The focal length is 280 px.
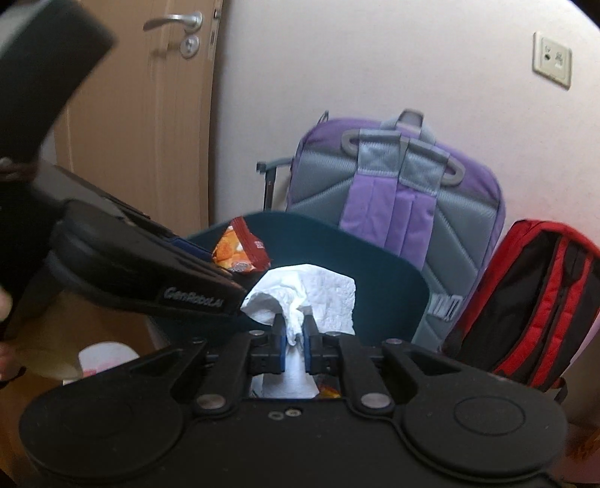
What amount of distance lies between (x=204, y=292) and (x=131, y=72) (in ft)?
2.49

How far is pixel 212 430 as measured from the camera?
47mm

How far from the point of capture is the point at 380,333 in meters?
0.31

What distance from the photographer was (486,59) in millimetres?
301

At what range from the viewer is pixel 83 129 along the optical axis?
64.9cm

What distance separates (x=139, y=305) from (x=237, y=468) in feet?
0.21

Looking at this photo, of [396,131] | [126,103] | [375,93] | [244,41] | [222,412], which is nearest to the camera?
[222,412]

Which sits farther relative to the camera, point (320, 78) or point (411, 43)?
point (320, 78)

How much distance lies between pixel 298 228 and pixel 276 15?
504mm

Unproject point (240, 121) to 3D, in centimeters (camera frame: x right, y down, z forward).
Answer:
(-13.3, -32.3, 60.8)

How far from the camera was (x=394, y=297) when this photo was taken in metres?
0.29

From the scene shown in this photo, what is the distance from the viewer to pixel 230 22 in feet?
1.60

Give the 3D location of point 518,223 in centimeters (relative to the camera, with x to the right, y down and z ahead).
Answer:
(38.2, -5.5, 36.7)

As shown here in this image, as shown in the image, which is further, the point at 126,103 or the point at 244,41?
the point at 126,103

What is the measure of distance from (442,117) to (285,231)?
34.6 cm

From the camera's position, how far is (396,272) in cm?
28.1

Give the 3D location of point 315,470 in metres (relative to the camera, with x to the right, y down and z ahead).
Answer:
(0.003, 0.037, 0.037)

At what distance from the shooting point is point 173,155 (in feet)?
2.01

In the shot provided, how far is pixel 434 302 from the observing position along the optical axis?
35.1 centimetres

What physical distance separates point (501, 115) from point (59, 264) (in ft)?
1.82

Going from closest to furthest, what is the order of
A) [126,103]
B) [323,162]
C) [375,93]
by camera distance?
[323,162], [375,93], [126,103]

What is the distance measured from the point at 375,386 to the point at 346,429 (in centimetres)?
1.8
